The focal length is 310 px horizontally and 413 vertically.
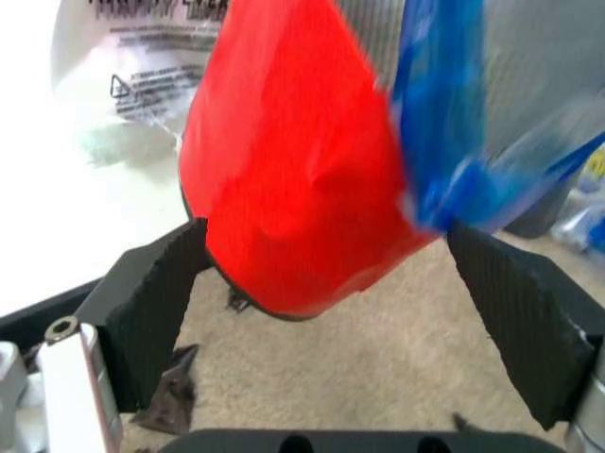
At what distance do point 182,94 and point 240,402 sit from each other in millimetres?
296

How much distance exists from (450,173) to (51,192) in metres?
0.399

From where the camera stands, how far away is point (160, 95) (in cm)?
33.1

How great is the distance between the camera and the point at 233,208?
0.591 feet

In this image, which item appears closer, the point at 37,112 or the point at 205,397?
the point at 37,112

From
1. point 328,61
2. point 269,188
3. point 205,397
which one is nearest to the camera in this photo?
point 328,61

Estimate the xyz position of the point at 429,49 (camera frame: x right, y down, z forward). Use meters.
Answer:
(0.042, -0.044, 0.100)

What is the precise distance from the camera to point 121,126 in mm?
305

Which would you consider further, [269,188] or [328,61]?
[269,188]

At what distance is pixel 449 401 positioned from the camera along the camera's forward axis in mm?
431

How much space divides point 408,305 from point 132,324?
0.525 m

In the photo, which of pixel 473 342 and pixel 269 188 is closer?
pixel 269 188

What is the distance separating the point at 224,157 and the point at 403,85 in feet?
0.351

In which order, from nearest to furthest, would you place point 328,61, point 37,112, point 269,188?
point 328,61 < point 269,188 < point 37,112

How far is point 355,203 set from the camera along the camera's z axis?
0.134 meters

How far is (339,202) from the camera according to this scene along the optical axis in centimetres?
13.8

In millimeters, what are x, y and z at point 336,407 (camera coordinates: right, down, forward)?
(47, 181, 410)

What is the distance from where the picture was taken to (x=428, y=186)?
12.0 centimetres

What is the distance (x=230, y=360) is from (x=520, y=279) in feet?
1.323

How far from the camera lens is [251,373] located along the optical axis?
426mm

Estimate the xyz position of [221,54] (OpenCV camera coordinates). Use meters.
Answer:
(-0.045, -0.075, 0.174)

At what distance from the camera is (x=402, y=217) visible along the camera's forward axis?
13.2 cm

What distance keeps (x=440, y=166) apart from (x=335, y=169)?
0.134 feet
